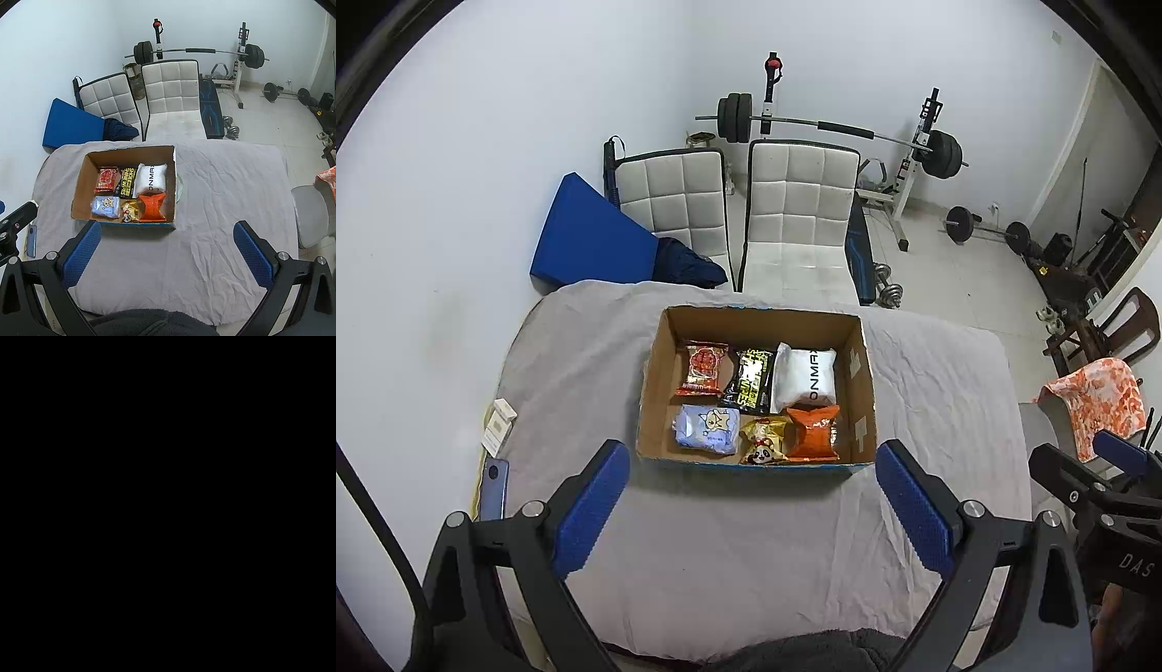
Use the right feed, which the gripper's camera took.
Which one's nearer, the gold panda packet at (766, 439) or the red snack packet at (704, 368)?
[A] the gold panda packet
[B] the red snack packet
[A] the gold panda packet
